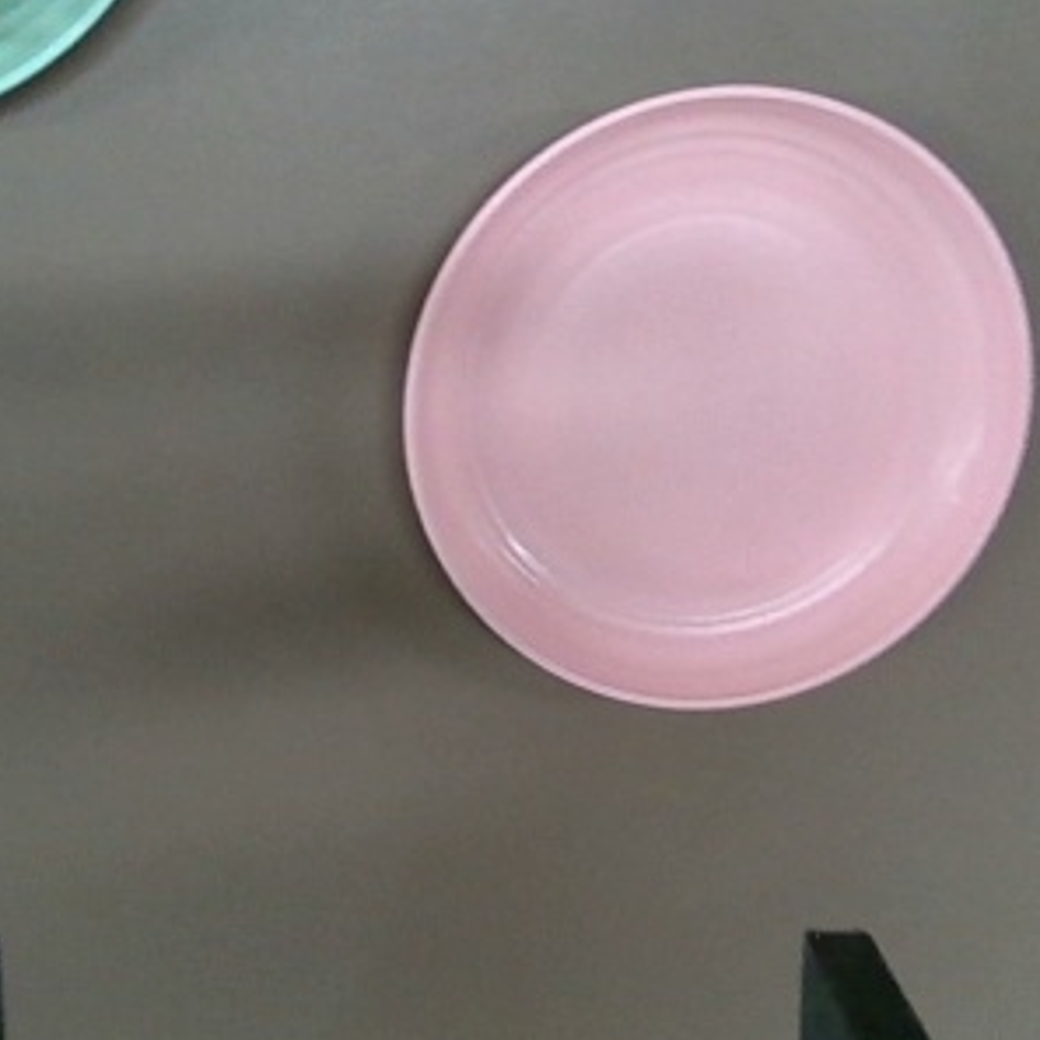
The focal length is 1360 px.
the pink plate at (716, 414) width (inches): 8
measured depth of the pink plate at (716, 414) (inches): 17
